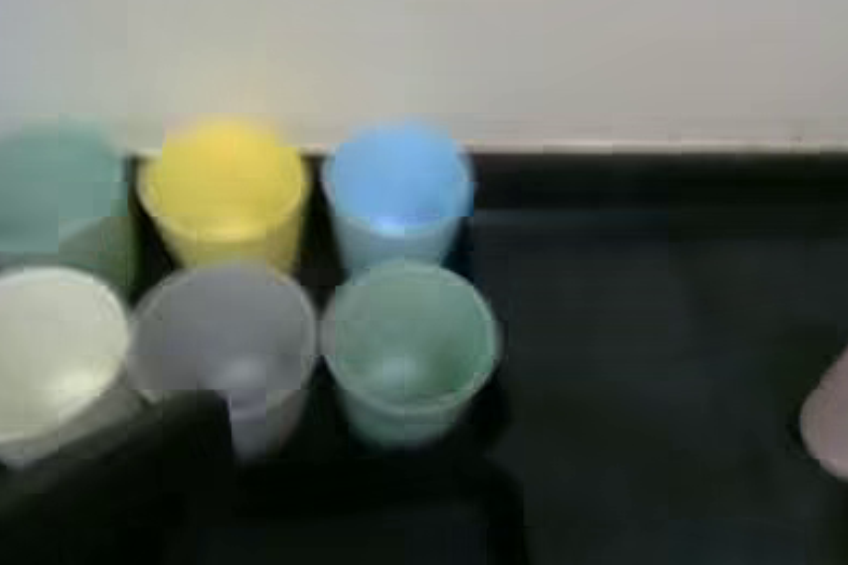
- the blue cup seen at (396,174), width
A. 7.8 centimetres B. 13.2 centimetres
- A. 7.8 centimetres
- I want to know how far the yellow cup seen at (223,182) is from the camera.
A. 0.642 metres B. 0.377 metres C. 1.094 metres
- B. 0.377 metres
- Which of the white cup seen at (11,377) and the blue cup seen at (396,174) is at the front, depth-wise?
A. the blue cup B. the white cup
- B. the white cup
